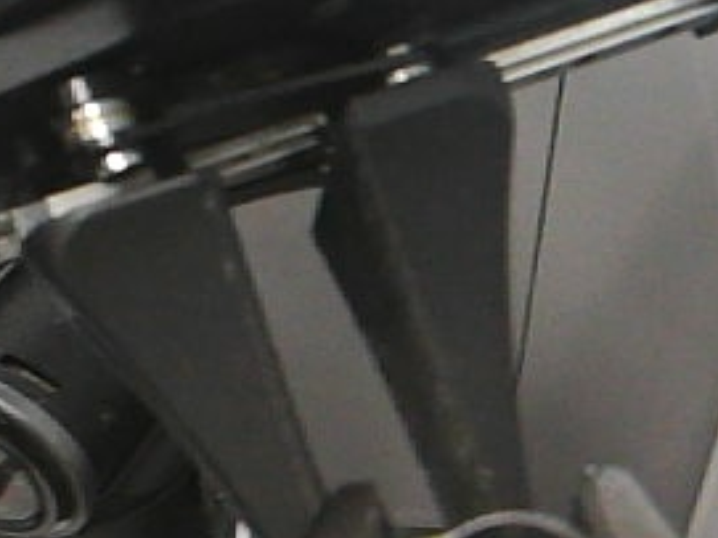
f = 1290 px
estimated depth of the point at (207, 332) (inches)	6.0
farther from lens, the point at (361, 245) or the point at (64, 401)	point at (64, 401)
nearest to cam (the point at (133, 441)|the point at (221, 414))	point at (221, 414)
